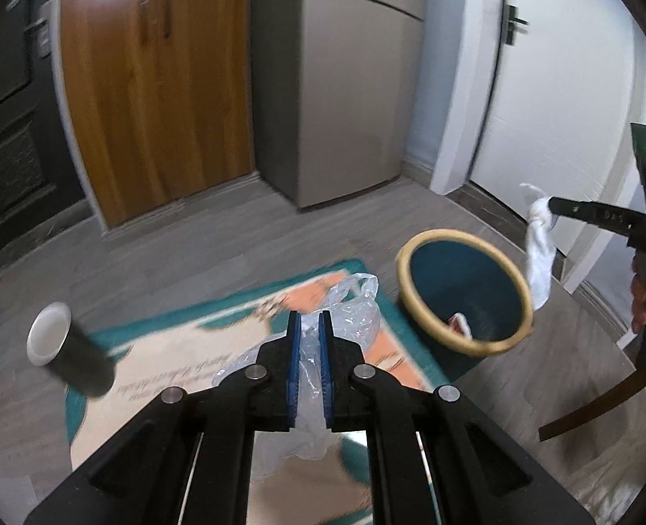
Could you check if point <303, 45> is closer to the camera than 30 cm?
no
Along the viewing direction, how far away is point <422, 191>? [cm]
Approximately 113.0 cm.
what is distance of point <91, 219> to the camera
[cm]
Roughly 85.3 cm.
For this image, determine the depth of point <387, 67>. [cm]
Its depth is about 72.8 cm.
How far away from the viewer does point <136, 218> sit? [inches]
Around 29.8 in.
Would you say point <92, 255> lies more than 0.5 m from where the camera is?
yes
